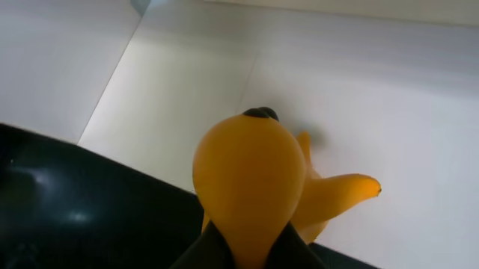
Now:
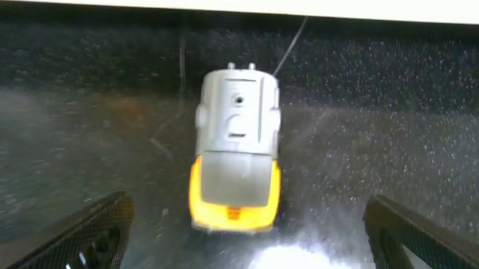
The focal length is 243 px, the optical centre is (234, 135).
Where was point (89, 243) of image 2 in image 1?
on the gripper
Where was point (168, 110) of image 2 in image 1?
out of view
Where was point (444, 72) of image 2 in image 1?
out of view
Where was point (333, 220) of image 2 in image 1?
out of view
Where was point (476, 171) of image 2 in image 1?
out of view
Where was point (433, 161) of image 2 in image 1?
out of view
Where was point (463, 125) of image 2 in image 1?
out of view
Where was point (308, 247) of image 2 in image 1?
out of view
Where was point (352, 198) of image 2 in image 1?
out of view
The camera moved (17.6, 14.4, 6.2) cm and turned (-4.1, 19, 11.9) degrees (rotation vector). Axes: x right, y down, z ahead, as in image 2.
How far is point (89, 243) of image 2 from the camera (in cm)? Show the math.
In image 1: it moves with the camera, so can't triangulate
Depth by eye ≈ 7.4 cm
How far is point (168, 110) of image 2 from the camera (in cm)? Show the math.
In image 1: out of view, so can't triangulate
Depth by eye ≈ 21.1 cm
